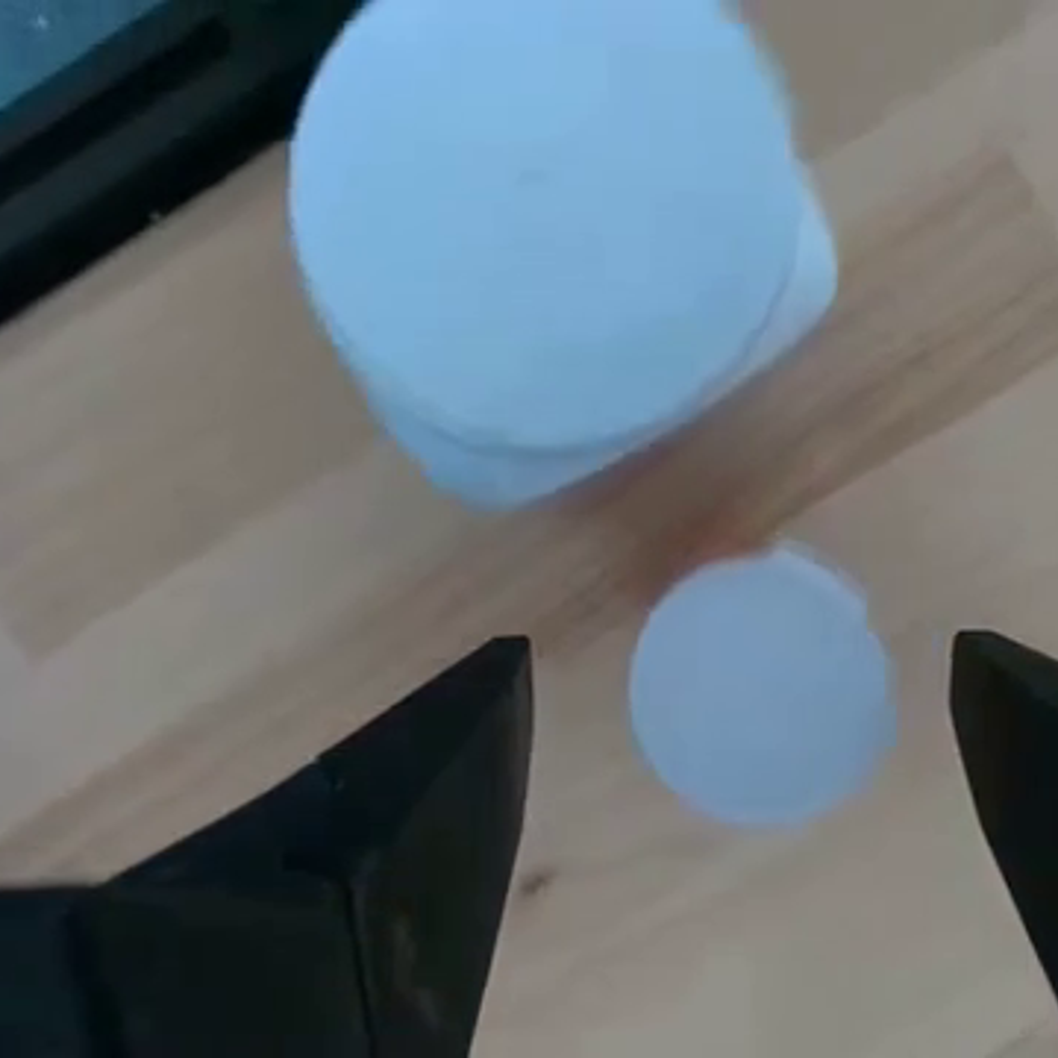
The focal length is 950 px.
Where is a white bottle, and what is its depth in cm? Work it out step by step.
Pixel: (562, 233)
Edges: (327, 324), (777, 74)
Span in pixels = sqrt((777 - 327)^2 + (324 - 74)^2) = 515 px
Physical span: about 3.9 cm
Depth = focal length * physical span / span in pixels = 950 * 3.9 / 515 = 7.2 cm
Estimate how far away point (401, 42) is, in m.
0.069
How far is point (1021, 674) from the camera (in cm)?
9.2
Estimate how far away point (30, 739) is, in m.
0.158
